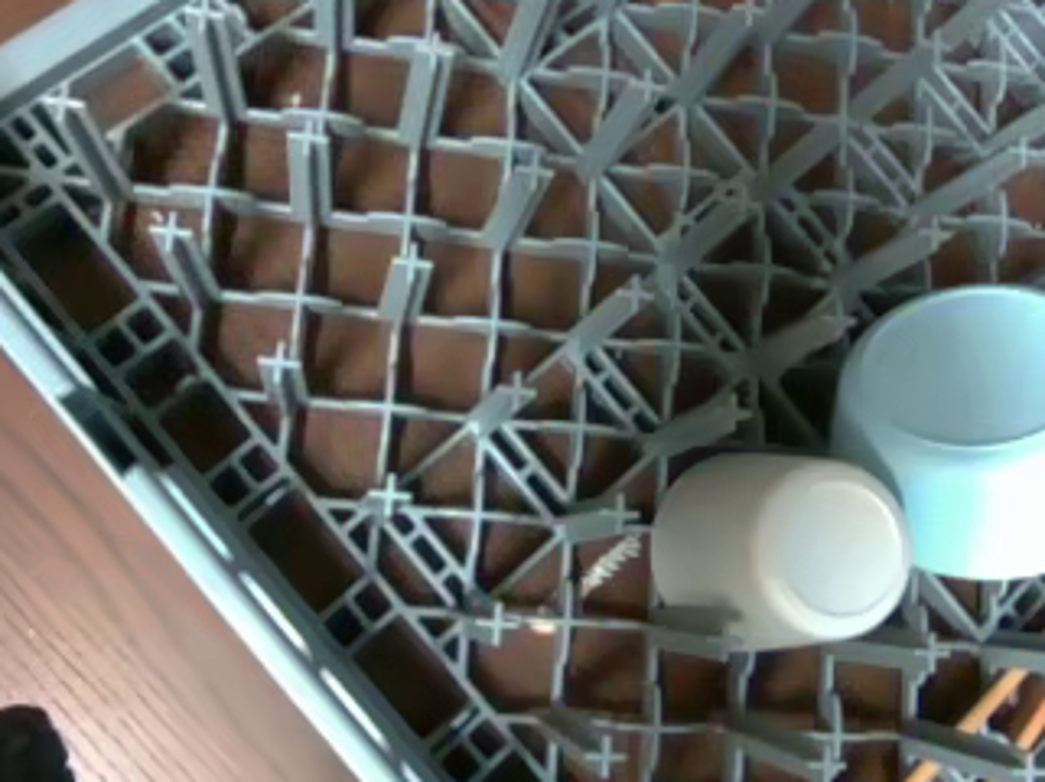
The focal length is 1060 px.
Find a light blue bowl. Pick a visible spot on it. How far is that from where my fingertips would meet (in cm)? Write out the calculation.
Where the fingertips would meet: at (546, 756), depth: about 9.5 cm
Light blue bowl: at (988, 415), depth: about 36.7 cm
Ahead = object depth - fingertip depth = 36.7 - 9.5 = 27.2 cm
Right of the fingertips: about 15.1 cm
Down from the fingertips: about -2.2 cm
Total distance = sqrt(ahead^2 + right^2 + down^2) = sqrt(27.2^2 + 15.1^2 + (-2.2)^2) = 31.2 cm
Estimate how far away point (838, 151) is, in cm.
47.5
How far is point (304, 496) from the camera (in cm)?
40.4
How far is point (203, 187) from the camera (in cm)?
41.5
